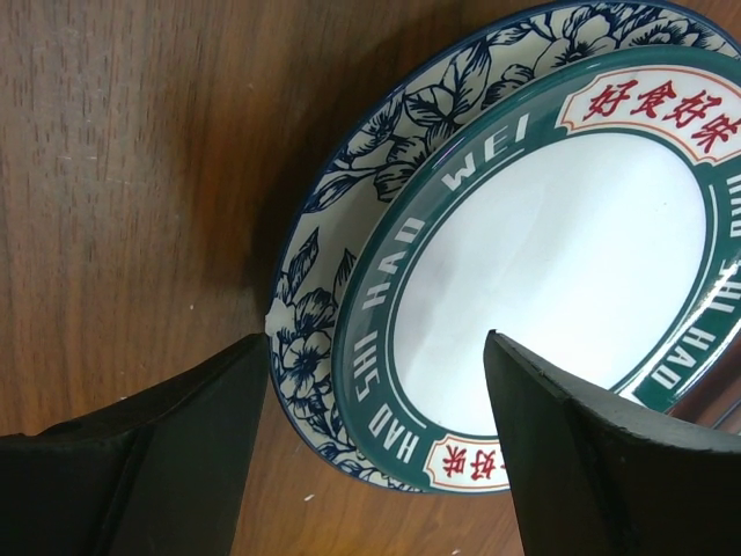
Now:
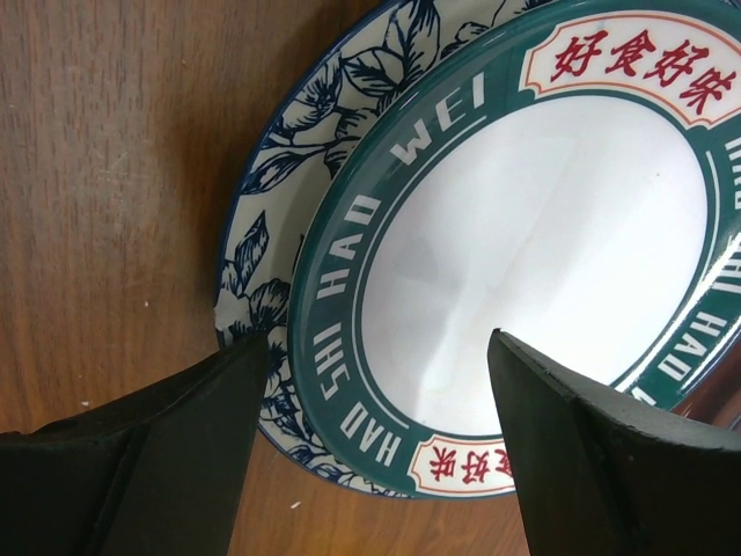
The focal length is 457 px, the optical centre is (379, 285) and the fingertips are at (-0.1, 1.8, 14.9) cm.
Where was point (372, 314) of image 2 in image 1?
[404, 322]
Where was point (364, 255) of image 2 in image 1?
[403, 270]
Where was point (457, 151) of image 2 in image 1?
[495, 178]
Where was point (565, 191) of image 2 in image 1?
[582, 215]
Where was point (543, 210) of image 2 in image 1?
[561, 231]
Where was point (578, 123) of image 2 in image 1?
[600, 155]
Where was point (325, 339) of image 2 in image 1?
[363, 346]
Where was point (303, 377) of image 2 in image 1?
[342, 380]
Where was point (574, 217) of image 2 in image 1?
[588, 238]
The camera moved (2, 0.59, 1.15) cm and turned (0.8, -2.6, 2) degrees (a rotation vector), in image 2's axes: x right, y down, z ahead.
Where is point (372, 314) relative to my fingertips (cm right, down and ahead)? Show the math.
In image 1: (404, 322)
Lens distortion: small
Without the rotation = (404, 322) rotated by (-0.8, 2.6, -2) degrees = (426, 327)
Parallax in x = 426 - 372 = 54 px
Pixels from centre = 426 - 379 = 47 px
Depth = (focal length · move right - pixels from centre · move ahead) / parallax = (457 · 2 - 47 · 1.15) / 54 = (914 - 54.05) / 54 = 859.95 / 54 = 15.9 cm
Right of the camera = (x - centre x) · depth / focal length = (372 - 379) · 15.9 / 457 = -0.2 cm
Down from the camera = (y - centre y) · depth / focal length = (314 - 285) · 15.9 / 457 = 1.0 cm
From the fingertips = (right, down, depth) - fingertips = (-0.2, 1.0, 15.9) - (-0.1, 1.8, 14.9) = (-0.1, -0.8, 1.0) cm
Would the fingertips close on that exact spot? maybe
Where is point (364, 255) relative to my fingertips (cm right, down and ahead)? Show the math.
In image 1: (403, 270)
Lens distortion: small
Without the rotation = (403, 270) rotated by (-0.8, 2.6, -2) degrees = (423, 275)
Parallax in x = 423 - 364 = 59 px
Pixels from centre = 423 - 379 = 44 px
Depth = (focal length · move right - pixels from centre · move ahead) / parallax = (457 · 2 - 44 · 1.15) / 59 = (914 - 50.6) / 59 = 863.4 / 59 = 14.6 cm
Right of the camera = (x - centre x) · depth / focal length = (364 - 379) · 14.6 / 457 = -0.5 cm
Down from the camera = (y - centre y) · depth / focal length = (255 - 285) · 14.6 / 457 = -1.0 cm
From the fingertips = (right, down, depth) - fingertips = (-0.5, -1.0, 14.6) - (-0.1, 1.8, 14.9) = (-0.4, -2.8, -0.3) cm
Would the fingertips close on that exact spot? no
